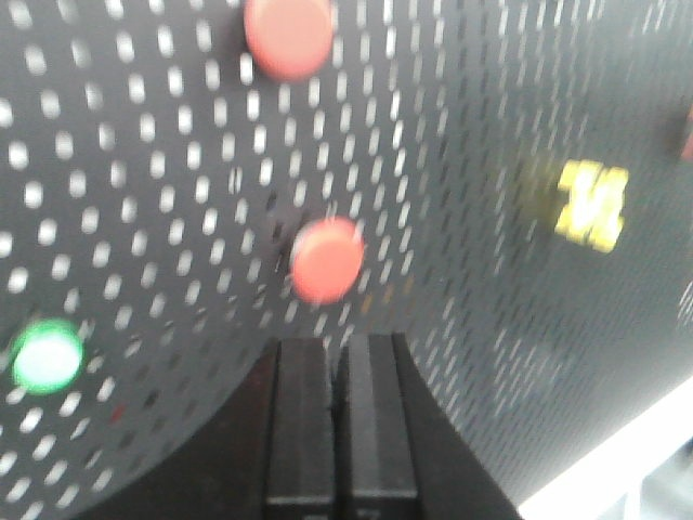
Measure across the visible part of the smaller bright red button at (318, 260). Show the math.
True size ≈ 3.8 cm
Edge pixels: (289, 260), (363, 260)
Size in pixels = 363 - 289 = 74 px
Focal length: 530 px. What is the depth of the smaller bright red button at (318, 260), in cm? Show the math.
Depth = focal length × true size / size in pixels = 530 × 3.8 / 74 = 27.2 cm
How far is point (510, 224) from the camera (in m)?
0.357
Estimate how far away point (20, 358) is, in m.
0.213
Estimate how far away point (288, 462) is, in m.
0.074
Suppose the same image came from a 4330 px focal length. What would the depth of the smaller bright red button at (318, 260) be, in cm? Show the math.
Depth = focal length × true size / size in pixels = 4330 × 3.8 / 74 = 222.4 cm
